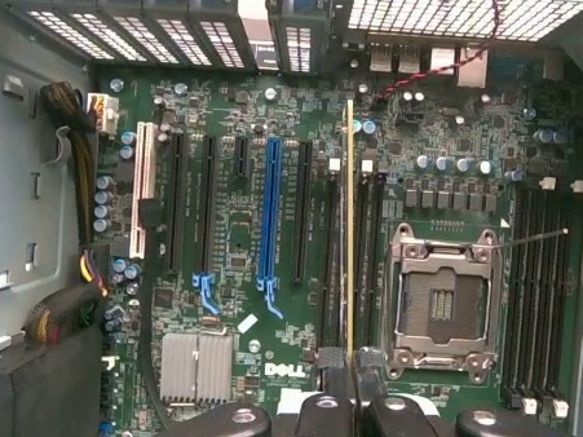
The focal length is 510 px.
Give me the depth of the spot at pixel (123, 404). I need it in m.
0.342 metres
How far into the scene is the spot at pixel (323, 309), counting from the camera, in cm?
33.4 centimetres
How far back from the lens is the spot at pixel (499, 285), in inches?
13.0 inches
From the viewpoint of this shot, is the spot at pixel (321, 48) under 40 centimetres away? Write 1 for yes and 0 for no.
1
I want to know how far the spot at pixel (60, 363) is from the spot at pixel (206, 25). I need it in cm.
18.6 centimetres
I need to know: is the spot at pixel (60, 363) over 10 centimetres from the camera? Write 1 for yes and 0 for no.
1
